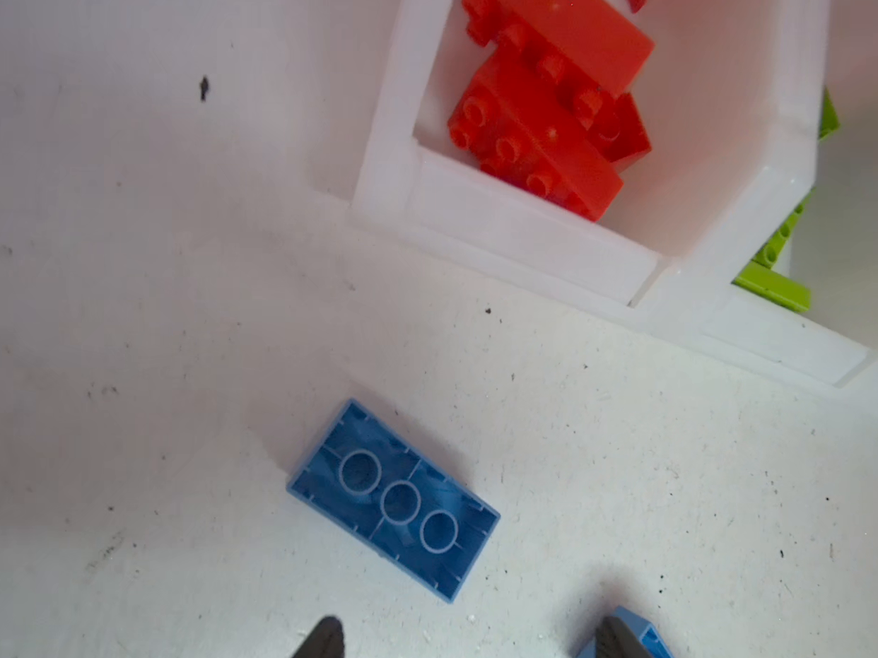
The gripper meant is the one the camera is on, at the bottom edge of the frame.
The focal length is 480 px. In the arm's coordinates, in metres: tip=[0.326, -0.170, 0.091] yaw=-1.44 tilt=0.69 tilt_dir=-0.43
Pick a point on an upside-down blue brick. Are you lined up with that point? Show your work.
Upside-down blue brick: at (394, 500)
Where the gripper would land, going straight down: (372, 554)
Error right in the image ≈ 0.002 m
Error up in the image ≈ 0.020 m
Image right, in the arm's axes = (cos(yaw), sin(yaw)) = (cos(-1.44), sin(-1.44)) = (0.130, -0.991)
Image up, in the arm's axes = (-sin(yaw), cos(yaw)) = (0.991, 0.130)
Move = error right × image right + error up × image up = 0.002 × (0.130, -0.991) + 0.020 × (0.991, 0.130) = (0.020, 0.001) m
Target = tip + move = (0.326, -0.170) + (0.020, 0.001) = (0.346, -0.169) m
Distance to move = √(0.020² + 0.001²) = 0.02002 m
Lined up (within 0.02 m)? 0.02002 ≥ 0.02, so no
